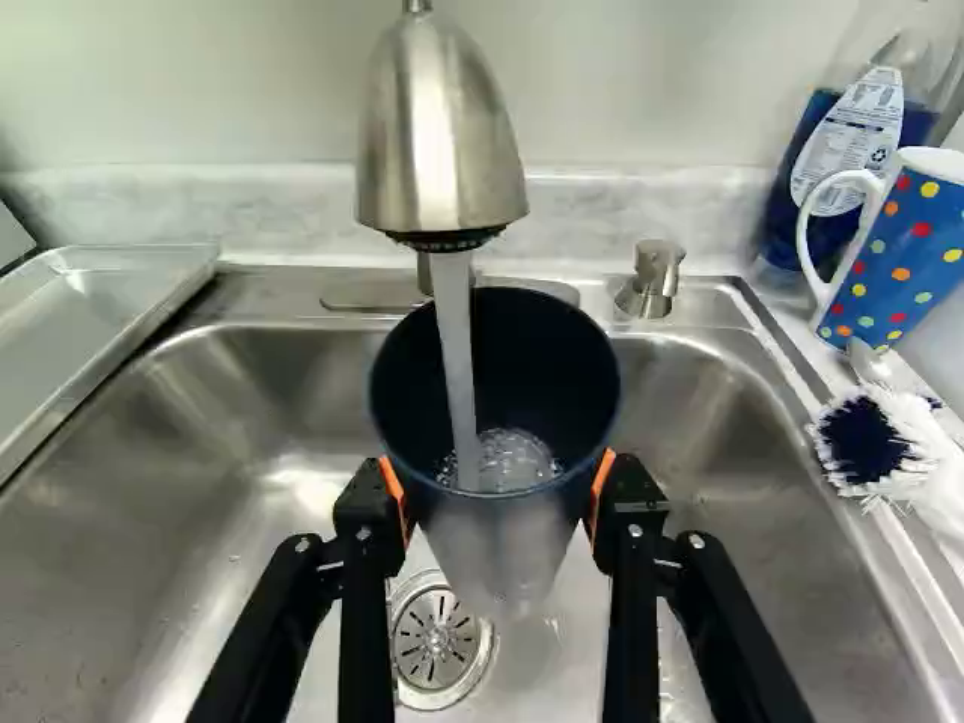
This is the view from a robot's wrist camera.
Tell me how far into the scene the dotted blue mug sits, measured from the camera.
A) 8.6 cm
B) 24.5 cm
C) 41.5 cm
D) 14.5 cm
B) 24.5 cm
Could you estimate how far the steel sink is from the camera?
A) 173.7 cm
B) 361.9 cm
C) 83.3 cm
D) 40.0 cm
D) 40.0 cm
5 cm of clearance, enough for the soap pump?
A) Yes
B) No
A) Yes
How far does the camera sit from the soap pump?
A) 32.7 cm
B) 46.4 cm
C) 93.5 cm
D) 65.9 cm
A) 32.7 cm
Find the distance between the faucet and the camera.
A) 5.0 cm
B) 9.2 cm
B) 9.2 cm
